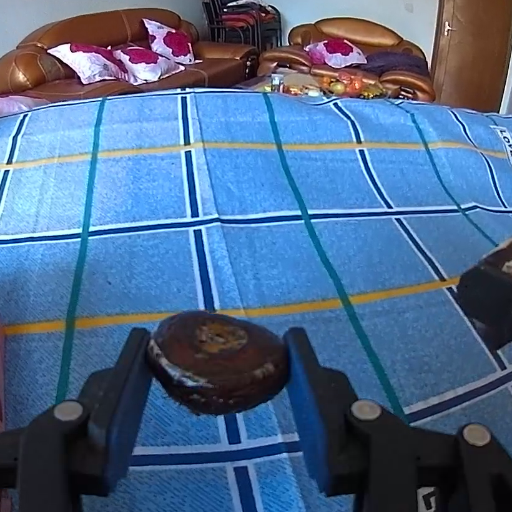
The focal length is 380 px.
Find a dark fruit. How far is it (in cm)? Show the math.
Pixel: (219, 365)
Endpoints: (149, 350), (286, 381)
Apparent size = √((286 - 149)² + (381 - 350)²) = 140 px
True size ≈ 3.9 cm
Distance = focal length · true size / apparent size = 380 · 3.9 / 140 = 10.6 cm
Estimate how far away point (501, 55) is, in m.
2.824
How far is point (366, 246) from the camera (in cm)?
24.8
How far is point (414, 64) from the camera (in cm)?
278.9
